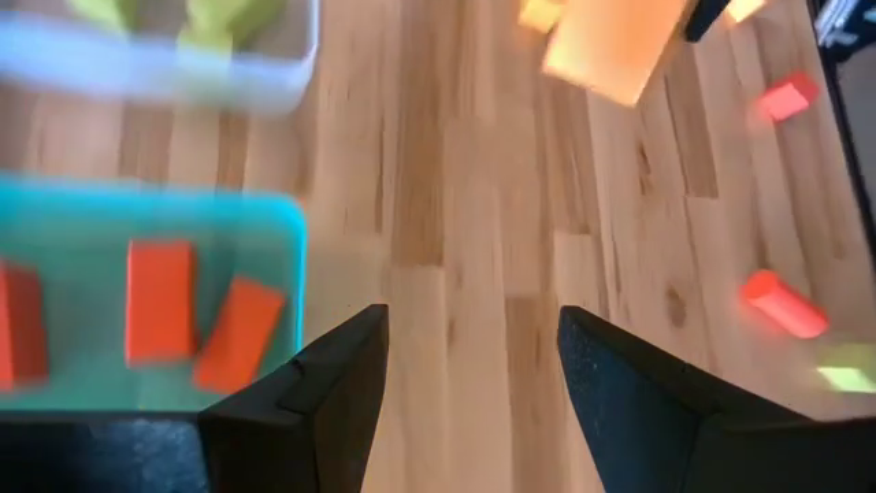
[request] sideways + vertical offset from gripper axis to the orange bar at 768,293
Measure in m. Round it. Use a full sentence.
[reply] The alignment correction needed for the orange bar at 768,293 in the gripper's frame is 0.26 metres to the right and 0.10 metres down.
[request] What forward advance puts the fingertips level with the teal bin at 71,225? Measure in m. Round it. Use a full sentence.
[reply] Looking down the gripper's axis, the fingertips are behind the teal bin at 71,225 by 0.14 metres.
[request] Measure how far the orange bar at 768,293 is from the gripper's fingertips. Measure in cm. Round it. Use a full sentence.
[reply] The distance from the fingertips to the orange bar at 768,293 is 36 centimetres.
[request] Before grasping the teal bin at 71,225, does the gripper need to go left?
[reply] Yes.
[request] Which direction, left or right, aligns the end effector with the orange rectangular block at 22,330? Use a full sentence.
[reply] To reach the orange rectangular block at 22,330, the hand has to go left.
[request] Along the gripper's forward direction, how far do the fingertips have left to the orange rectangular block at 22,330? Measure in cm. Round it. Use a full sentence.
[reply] Along where the gripper points, the separation between its tips and the orange rectangular block at 22,330 is 9 centimetres.
